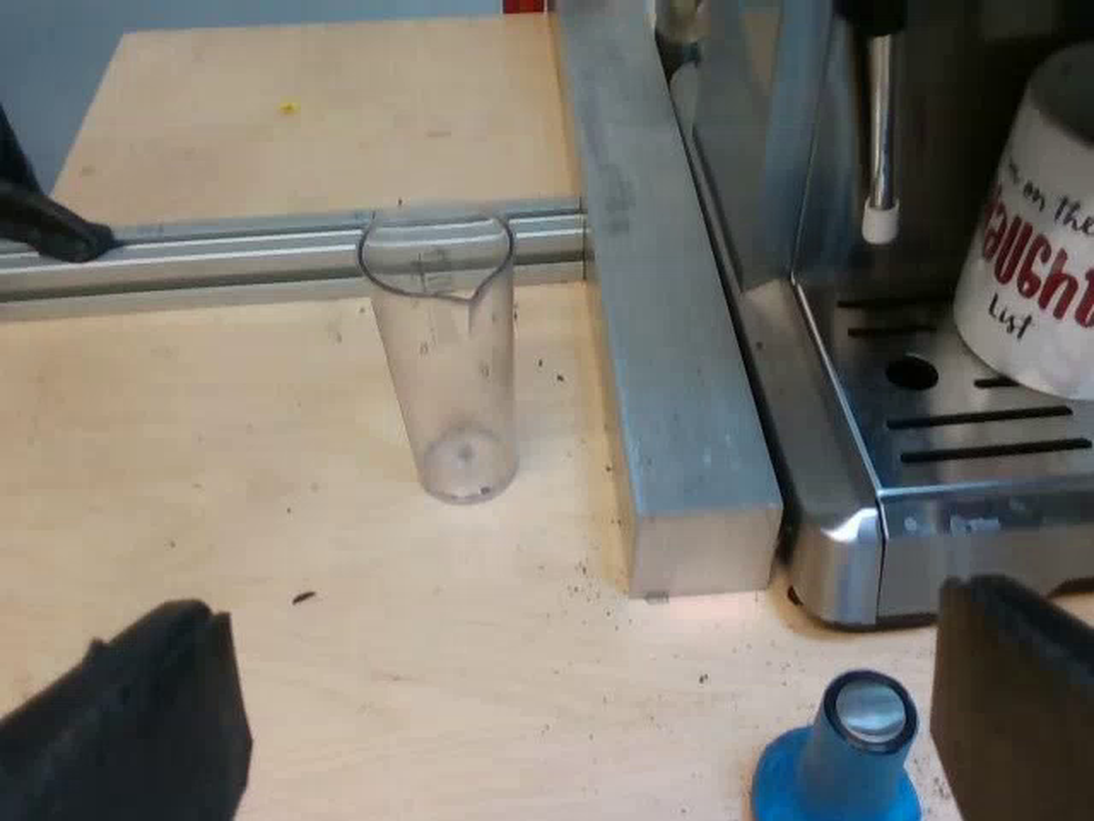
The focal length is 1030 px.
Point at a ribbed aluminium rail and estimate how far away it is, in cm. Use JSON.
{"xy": [223, 257], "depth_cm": 48.1}
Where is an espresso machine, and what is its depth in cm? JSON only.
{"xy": [804, 206], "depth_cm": 39.4}
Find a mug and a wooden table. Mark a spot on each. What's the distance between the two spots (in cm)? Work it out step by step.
Mug: pixel (1035, 240), depth ≈ 33.5 cm
Wooden table: pixel (257, 496), depth ≈ 41.3 cm
Difference across the image ≈ 28.6 cm
Depth difference = 41.3 - 33.5 = 7.8 cm
Distance = √(difference across the image² + depth difference²) = √(28.6² + 7.8²) = 29.6 cm
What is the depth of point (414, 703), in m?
0.35
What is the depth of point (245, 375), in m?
0.46
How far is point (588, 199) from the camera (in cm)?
46.4
